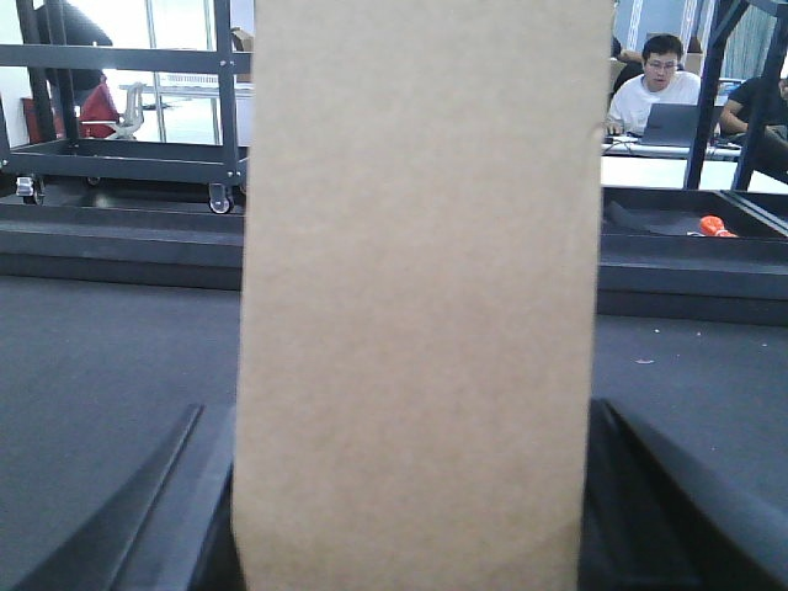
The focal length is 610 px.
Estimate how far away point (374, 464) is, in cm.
8.4
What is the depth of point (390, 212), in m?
0.083
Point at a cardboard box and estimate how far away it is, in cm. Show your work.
Pixel: (414, 308)
Edge pixels: (243, 286), (595, 303)
Apparent size = √((595 − 243)² + (303 − 286)²) = 352 px
Real size ≈ 4.9 cm
Distance from the camera = focal length × real size / apparent size = 610 × 4.9 / 352 = 8.5 cm
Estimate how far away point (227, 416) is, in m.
0.097
